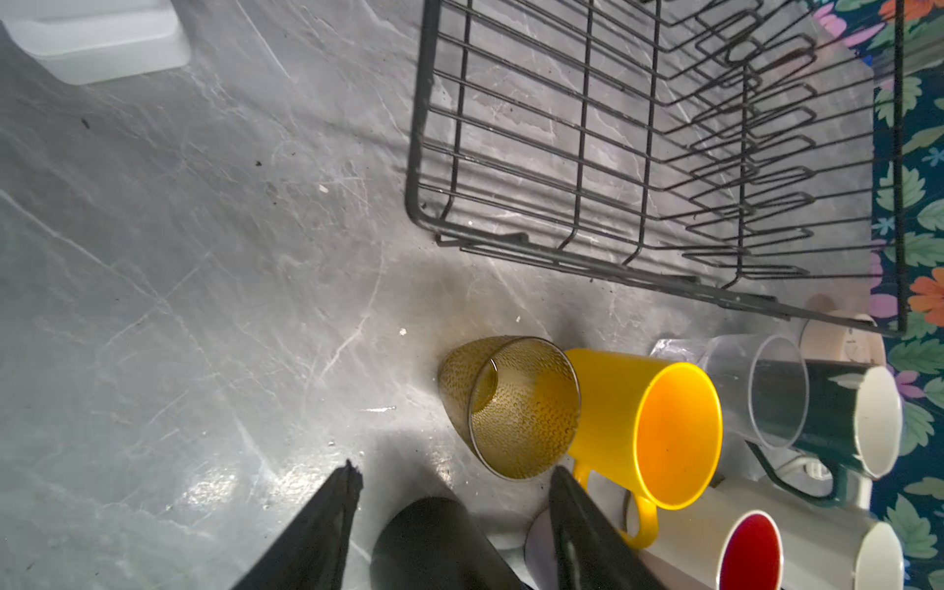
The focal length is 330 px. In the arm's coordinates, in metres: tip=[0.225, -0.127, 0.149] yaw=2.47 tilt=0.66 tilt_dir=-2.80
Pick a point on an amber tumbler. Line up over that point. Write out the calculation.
Amber tumbler: at (511, 409)
Going straight down, the gripper lands at: (369, 395)
Error right in the picture ~ 0.097 m
Error up in the picture ~ -0.012 m
Picture right, in the arm's axes = (cos(yaw), sin(yaw)) = (cos(2.47), sin(2.47)) = (-0.783, 0.622)
Picture up, in the arm's axes = (-sin(yaw), cos(yaw)) = (-0.622, -0.783)
Move = error right * picture right + error up * picture up = 0.097 * (-0.783, 0.622) + (-0.012) * (-0.622, -0.783) = (-0.068, 0.070) m
New position = tip + move = (0.225, -0.127) + (-0.068, 0.070) = (0.157, -0.057) m
Distance to move = sqrt((-0.068)**2 + 0.070**2) = 0.098 m
Lined up before moving (within 0.02 m)? 0.098 >= 0.02, so no
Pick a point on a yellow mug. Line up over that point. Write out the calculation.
Yellow mug: at (648, 429)
Going straight down, the gripper lands at: (369, 395)
Error right in the picture ~ 0.199 m
Error up in the picture ~ -0.030 m
Picture right, in the arm's axes = (cos(yaw), sin(yaw)) = (cos(2.47), sin(2.47)) = (-0.783, 0.622)
Picture up, in the arm's axes = (-sin(yaw), cos(yaw)) = (-0.622, -0.783)
Move = error right * picture right + error up * picture up = 0.199 * (-0.783, 0.622) + (-0.030) * (-0.622, -0.783) = (-0.137, 0.147) m
New position = tip + move = (0.225, -0.127) + (-0.137, 0.147) = (0.088, 0.020) m
Distance to move = sqrt((-0.137)**2 + 0.147**2) = 0.201 m
Lined up before moving (within 0.02 m)? 0.201 >= 0.02, so no
